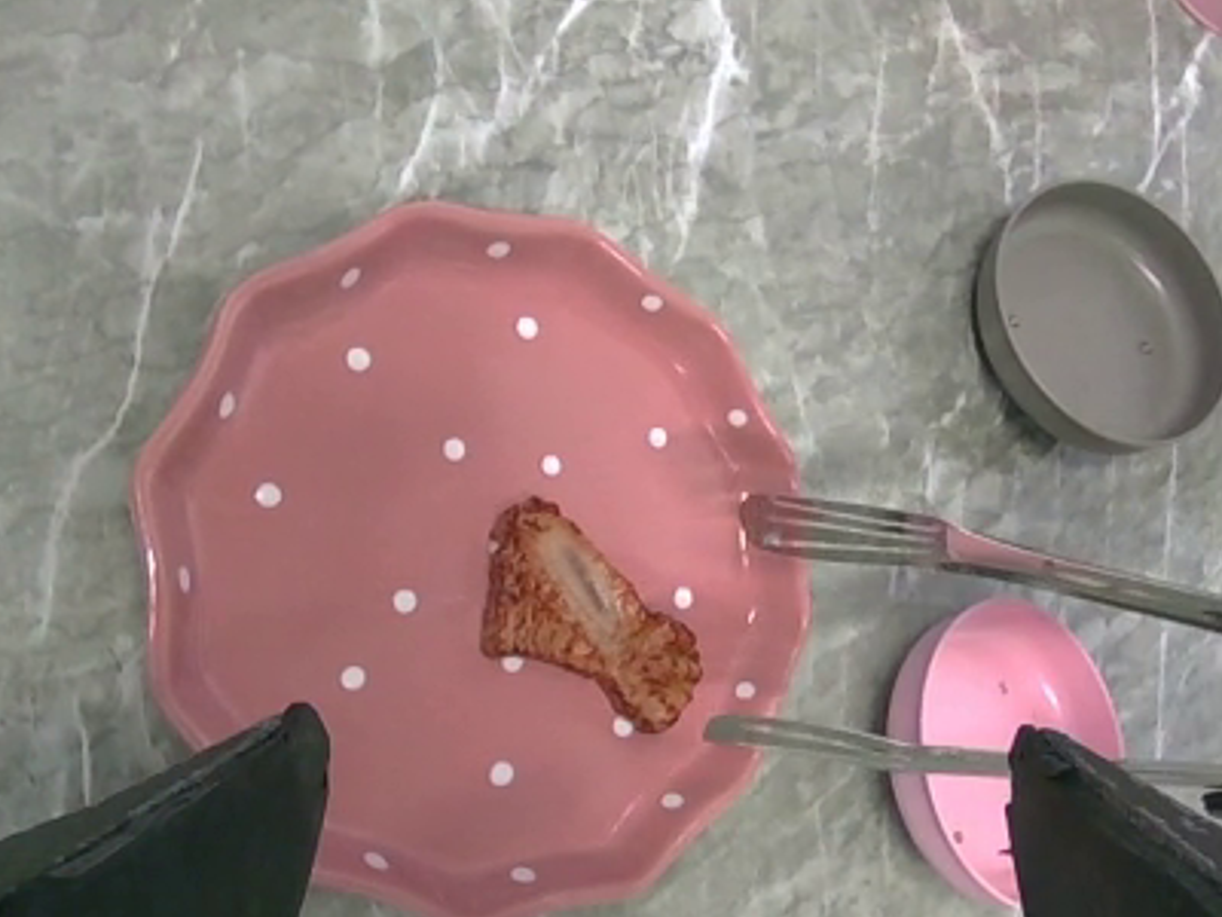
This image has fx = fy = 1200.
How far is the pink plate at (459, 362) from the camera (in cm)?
33.0
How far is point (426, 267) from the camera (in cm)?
32.7
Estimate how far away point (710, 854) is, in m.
0.387
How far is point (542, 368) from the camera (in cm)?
34.8
